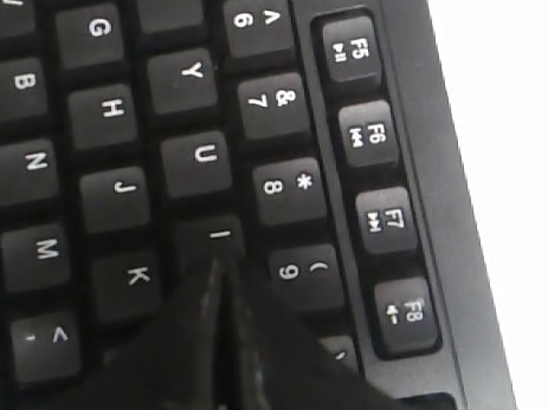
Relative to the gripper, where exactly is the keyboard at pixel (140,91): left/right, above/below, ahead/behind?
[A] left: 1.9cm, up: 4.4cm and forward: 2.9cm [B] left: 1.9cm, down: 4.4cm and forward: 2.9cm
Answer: A
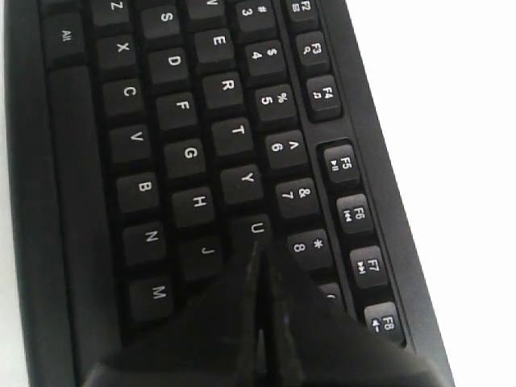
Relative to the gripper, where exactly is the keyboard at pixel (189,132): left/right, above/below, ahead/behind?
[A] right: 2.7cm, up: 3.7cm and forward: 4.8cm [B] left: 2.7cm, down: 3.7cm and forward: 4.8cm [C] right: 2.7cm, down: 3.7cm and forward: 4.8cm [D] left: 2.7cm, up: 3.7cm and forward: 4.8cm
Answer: D
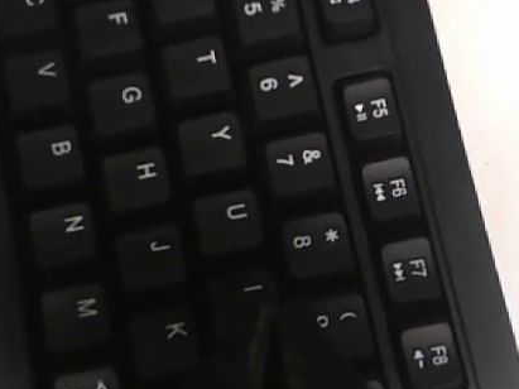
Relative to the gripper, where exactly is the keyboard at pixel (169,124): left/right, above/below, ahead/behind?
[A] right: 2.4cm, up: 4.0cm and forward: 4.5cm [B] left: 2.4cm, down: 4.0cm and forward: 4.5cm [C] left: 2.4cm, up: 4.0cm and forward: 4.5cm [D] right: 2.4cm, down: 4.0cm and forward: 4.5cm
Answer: C
